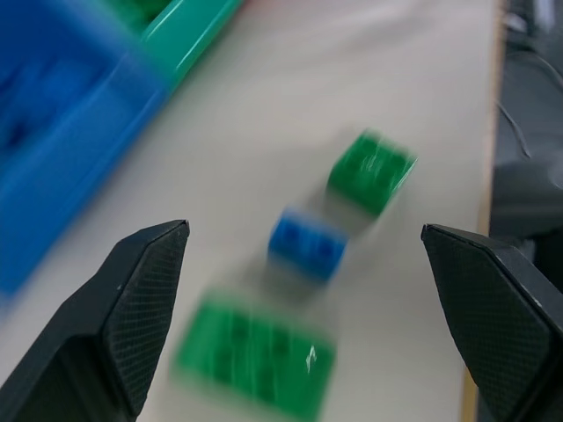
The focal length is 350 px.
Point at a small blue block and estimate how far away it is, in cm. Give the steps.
Pixel: (313, 246)
Opposite edges: (276, 227), (339, 262)
Apparent size = √((339 - 276)² + (262 - 227)²) = 72 px
Real size ≈ 3.3 cm
Depth = focal length × real size / apparent size = 350 × 3.3 / 72 = 16.0 cm
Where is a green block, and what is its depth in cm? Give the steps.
Pixel: (368, 175)
Opposite edges: (344, 154), (399, 188)
Apparent size = √((399 - 344)² + (188 - 154)²) = 65 px
Real size ≈ 3.3 cm
Depth = focal length × real size / apparent size = 350 × 3.3 / 65 = 17.8 cm
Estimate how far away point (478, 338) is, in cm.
7.5
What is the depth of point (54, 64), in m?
0.190
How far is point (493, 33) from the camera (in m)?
0.246
